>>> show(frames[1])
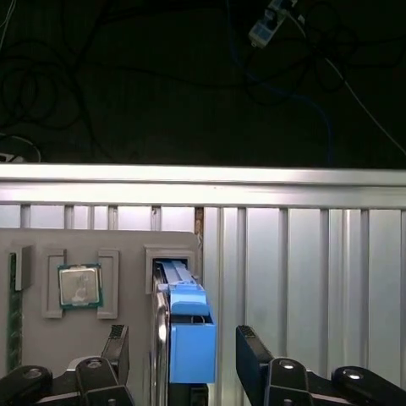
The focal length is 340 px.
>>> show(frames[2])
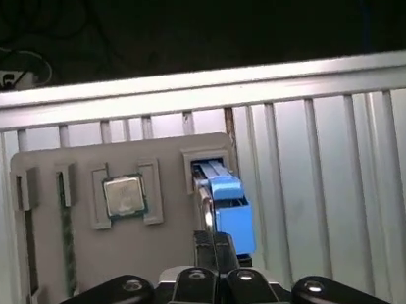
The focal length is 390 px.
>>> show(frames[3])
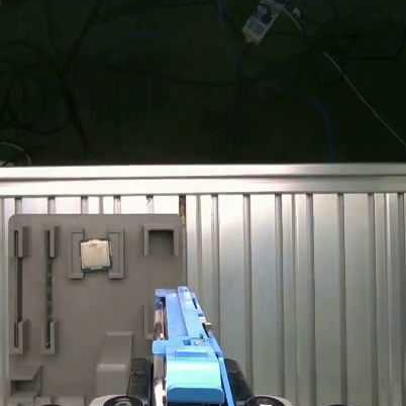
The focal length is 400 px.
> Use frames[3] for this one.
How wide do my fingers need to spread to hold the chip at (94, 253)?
3.5 centimetres, roughly.
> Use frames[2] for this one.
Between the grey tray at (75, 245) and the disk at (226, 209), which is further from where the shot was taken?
The grey tray sits farther back.
